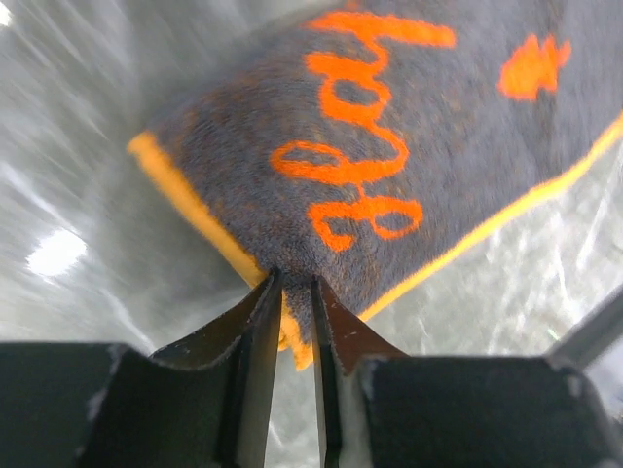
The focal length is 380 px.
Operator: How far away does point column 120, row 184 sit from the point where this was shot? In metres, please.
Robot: 0.109 metres
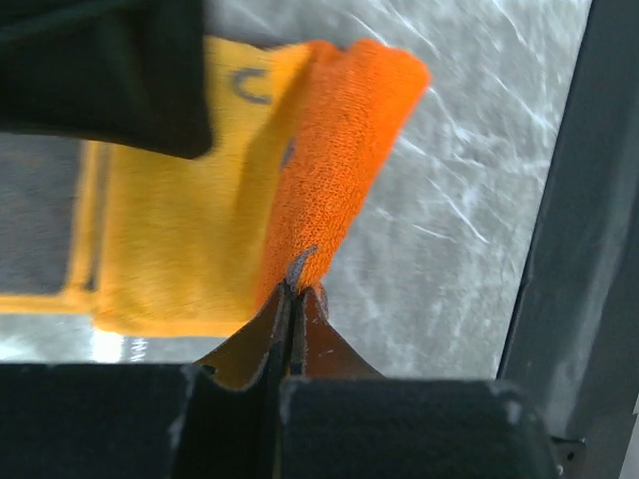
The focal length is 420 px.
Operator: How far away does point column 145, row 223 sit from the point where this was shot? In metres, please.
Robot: 0.173 metres
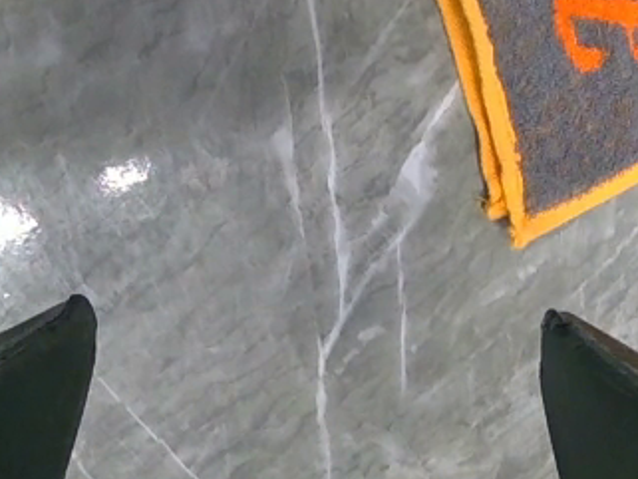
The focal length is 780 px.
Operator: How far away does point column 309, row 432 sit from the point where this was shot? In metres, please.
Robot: 0.264 metres
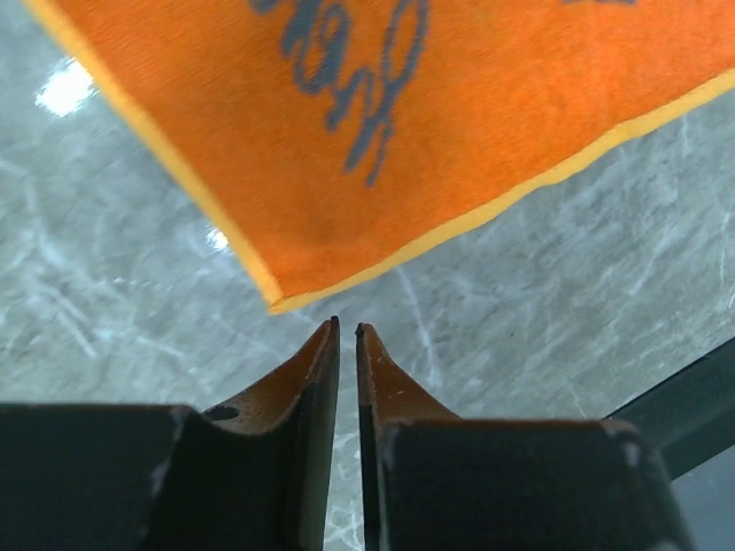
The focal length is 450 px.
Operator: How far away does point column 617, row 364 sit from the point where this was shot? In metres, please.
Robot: 0.265 metres
